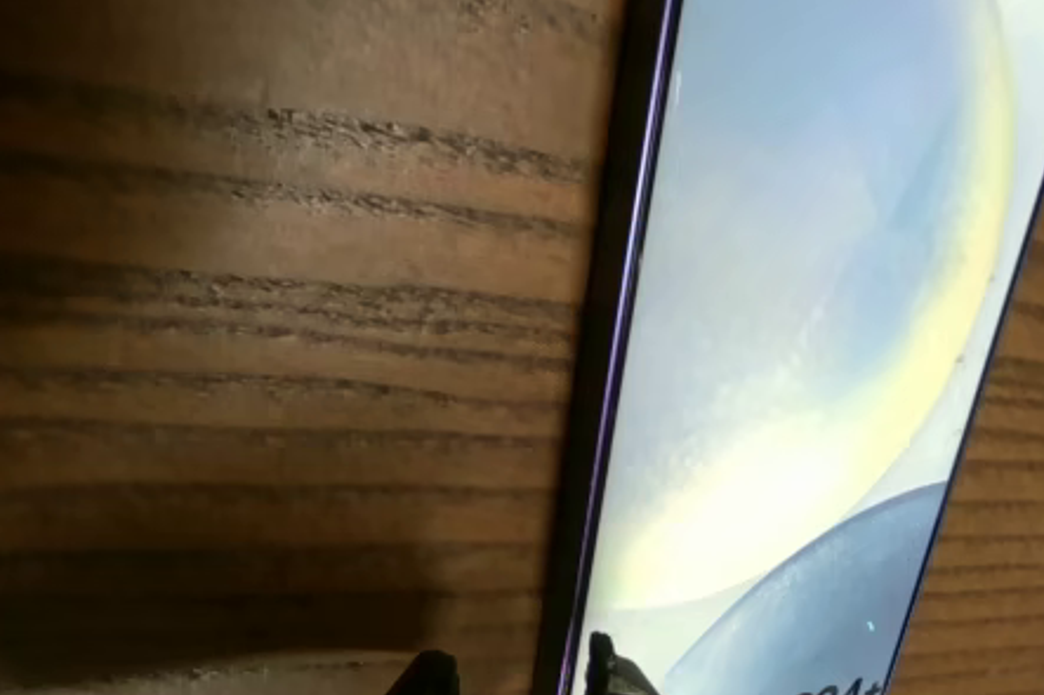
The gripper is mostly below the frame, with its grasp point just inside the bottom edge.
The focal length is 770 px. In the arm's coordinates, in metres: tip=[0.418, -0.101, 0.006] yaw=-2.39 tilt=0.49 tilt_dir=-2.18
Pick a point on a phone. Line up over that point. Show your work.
Phone: at (840, 123)
Where the gripper would land: (480, 630)
Error right in the picture ~ 0.047 m
Error up in the picture ~ 0.067 m
Picture right, in the arm's axes = (cos(yaw), sin(yaw)) = (cos(-2.39), sin(-2.39)) = (-0.731, -0.683)
Picture up, in the arm's axes = (-sin(yaw), cos(yaw)) = (0.683, -0.731)
Move = error right * picture right + error up * picture up = 0.047 * (-0.731, -0.683) + 0.067 * (0.683, -0.731) = (0.011, -0.081) m
Target = tip + move = (0.418, -0.101) + (0.011, -0.081) = (0.429, -0.182) m
Distance to move = sqrt(0.011**2 + (-0.081)**2) = 0.082 m
Already lined up (within 0.02 m)? 0.082 >= 0.02, so no
